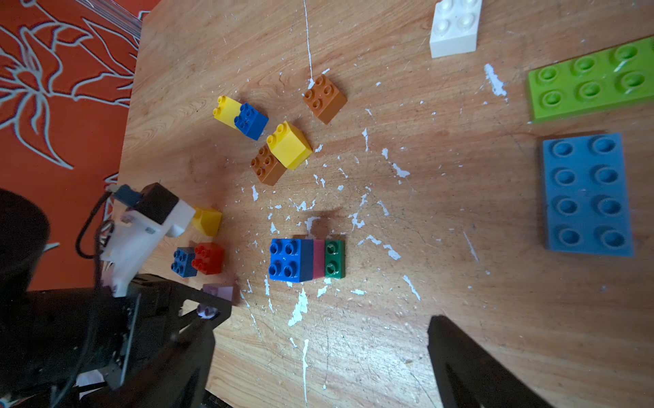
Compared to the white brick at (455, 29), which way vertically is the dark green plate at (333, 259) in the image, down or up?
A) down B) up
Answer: A
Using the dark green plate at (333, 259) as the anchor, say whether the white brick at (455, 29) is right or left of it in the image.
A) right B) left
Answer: A
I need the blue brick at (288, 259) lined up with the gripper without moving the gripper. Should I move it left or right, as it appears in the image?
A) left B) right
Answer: B
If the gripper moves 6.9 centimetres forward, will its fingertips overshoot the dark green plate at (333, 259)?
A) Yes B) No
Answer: B
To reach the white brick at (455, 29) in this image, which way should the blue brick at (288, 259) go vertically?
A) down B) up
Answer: B
